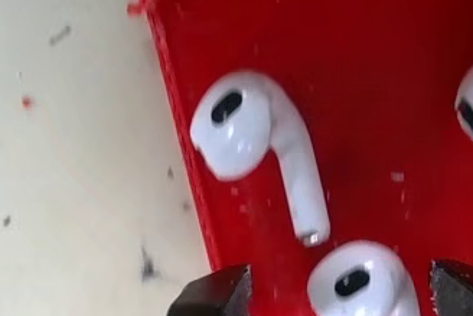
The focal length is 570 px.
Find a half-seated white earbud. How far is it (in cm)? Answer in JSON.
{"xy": [245, 117], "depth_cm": 9.5}
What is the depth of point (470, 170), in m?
0.11
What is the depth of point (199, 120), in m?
0.10
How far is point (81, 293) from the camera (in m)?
0.12
